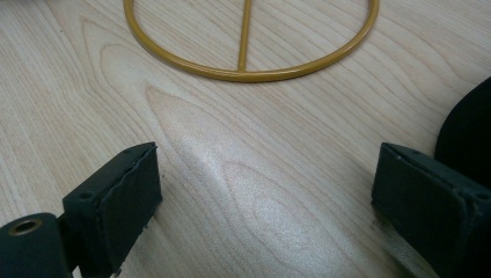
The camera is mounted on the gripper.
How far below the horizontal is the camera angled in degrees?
Approx. 62 degrees.

